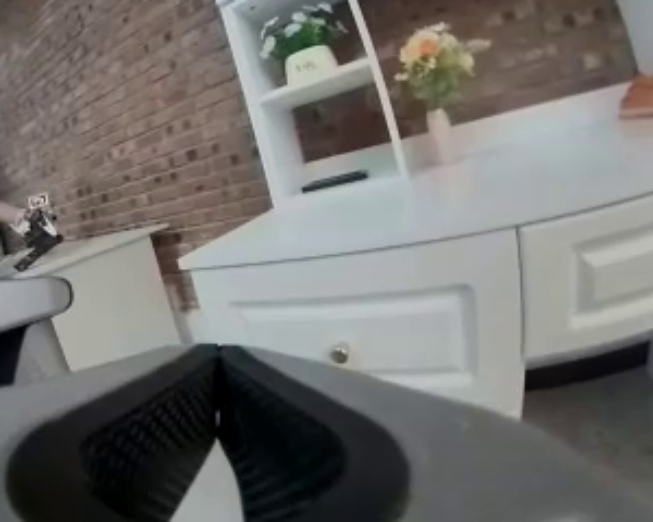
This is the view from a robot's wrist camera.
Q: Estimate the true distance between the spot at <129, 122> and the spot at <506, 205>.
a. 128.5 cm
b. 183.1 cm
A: a.
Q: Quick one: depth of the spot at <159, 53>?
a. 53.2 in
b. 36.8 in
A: b.
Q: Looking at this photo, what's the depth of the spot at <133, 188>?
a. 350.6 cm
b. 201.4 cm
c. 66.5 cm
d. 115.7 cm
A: d.
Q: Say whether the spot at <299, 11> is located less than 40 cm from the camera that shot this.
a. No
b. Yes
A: a.
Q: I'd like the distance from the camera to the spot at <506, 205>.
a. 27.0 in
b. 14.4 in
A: b.
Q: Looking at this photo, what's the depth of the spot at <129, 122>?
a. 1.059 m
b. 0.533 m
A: a.
